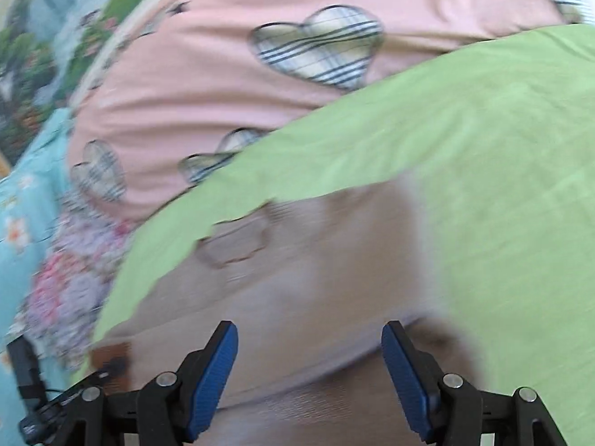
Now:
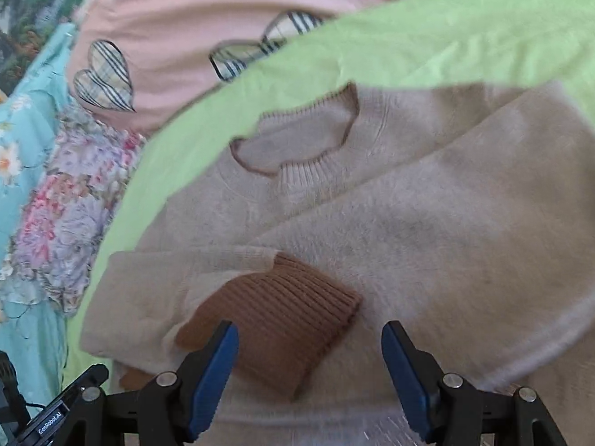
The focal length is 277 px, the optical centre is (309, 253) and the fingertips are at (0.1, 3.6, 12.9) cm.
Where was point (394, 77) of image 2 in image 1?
[302, 187]
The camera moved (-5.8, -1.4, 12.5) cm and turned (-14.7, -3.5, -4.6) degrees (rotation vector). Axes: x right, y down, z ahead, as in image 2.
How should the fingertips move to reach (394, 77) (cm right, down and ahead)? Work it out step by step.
Same point in image 1: (302, 187)
Lens distortion: too large to triangulate
Depth: about 21.8 cm
Right of the camera: about 8.2 cm
Down from the camera: about -16.9 cm
From the fingertips = (right, down, depth) - fingertips = (8.2, -16.9, 21.8) - (0.1, 3.6, 12.9) = (8.1, -20.5, 8.9) cm
Between the fingers? no
